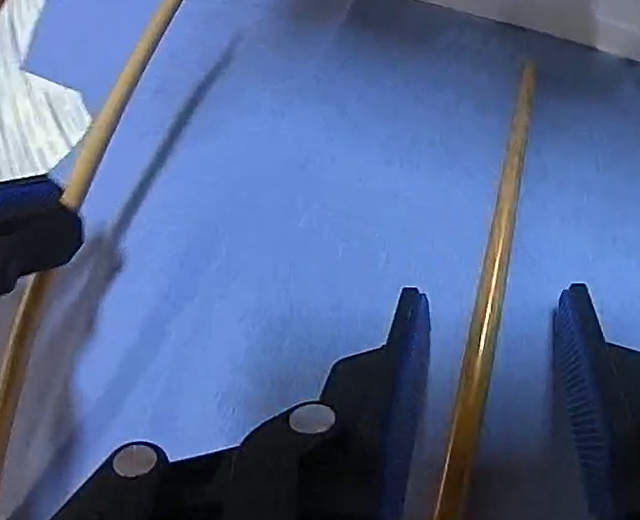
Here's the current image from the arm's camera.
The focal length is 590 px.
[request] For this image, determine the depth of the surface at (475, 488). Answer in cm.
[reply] roughly 12.4 cm
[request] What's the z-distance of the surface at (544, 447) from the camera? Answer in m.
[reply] roughly 0.120 m
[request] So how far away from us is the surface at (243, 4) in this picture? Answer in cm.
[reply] roughly 18.8 cm
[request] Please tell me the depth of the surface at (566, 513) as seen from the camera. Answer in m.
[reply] roughly 0.114 m
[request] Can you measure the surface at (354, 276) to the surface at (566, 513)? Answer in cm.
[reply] roughly 7.6 cm
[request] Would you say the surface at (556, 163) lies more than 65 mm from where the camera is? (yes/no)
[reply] yes
